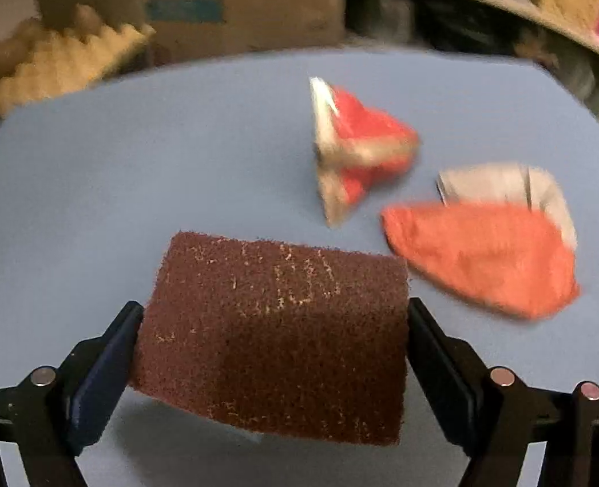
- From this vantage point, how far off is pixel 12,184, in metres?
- Roughly 0.204 m
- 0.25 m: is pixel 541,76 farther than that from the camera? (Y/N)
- Y
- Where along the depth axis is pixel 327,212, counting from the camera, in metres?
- Roughly 0.199 m
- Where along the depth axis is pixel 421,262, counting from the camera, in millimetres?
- Roughly 178 mm
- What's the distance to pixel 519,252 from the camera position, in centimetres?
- Roughly 16.6 cm
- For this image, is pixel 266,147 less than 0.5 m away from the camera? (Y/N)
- Y
